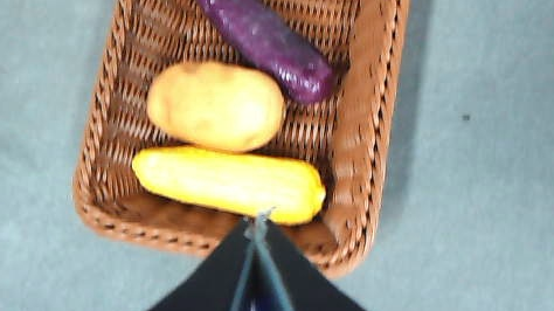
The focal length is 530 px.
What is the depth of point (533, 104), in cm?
37.1
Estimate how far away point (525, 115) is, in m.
0.370
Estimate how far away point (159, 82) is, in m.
0.345
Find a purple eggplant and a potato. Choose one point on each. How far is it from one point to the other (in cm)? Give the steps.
Purple eggplant: pixel (246, 21), depth ≈ 35.8 cm
Potato: pixel (212, 105), depth ≈ 32.9 cm
Difference in the image plane ≈ 6.2 cm
Depth difference = 35.8 − 32.9 = 2.9 cm
Total distance = √(difference in the image plane² + depth difference²) = √(6.2² + 2.9²) = 6.8 cm
